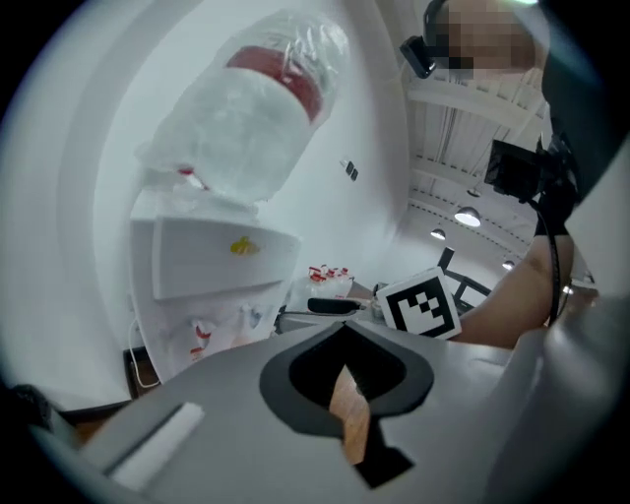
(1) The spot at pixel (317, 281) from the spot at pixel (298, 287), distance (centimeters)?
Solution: 17.1 cm or so.
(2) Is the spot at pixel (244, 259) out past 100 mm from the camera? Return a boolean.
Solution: true
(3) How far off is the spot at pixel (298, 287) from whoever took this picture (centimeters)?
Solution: Around 115.5 cm.
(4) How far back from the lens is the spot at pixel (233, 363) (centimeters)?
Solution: That's 5.2 cm.
